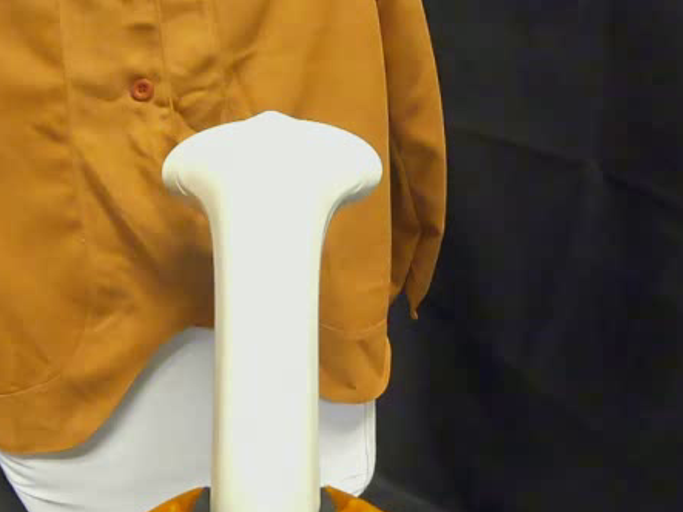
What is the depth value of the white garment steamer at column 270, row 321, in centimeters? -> approximately 13.2 centimeters
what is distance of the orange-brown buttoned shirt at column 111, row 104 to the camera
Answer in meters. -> approximately 0.287 meters
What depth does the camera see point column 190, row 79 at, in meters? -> approximately 0.302 meters
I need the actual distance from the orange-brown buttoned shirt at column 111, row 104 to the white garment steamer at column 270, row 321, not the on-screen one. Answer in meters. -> approximately 0.240 meters
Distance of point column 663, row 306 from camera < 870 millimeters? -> yes
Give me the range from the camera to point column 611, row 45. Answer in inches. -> approximately 21.4 inches
